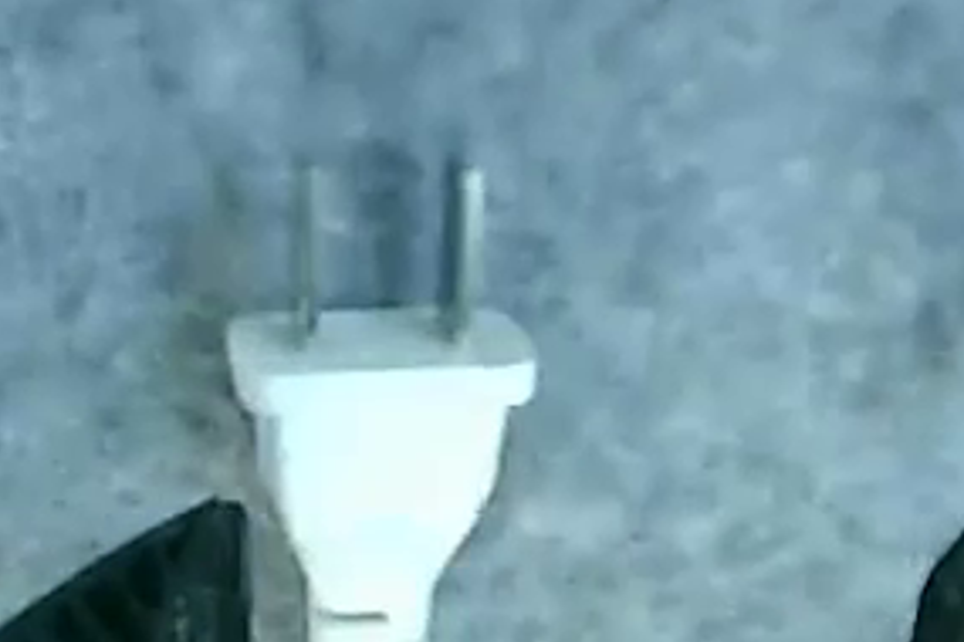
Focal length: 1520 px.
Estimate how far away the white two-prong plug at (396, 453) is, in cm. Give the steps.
True size: about 1.9 cm
Edges: (264, 484), (504, 428)
Size in the image = sqrt((504 - 264)^2 + (484 - 428)^2) = 246 px
Depth = focal length * true size / size in the image = 1520 * 1.9 / 246 = 11.7 cm
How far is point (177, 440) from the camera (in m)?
0.13
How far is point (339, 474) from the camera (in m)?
0.11
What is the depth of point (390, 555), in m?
0.12
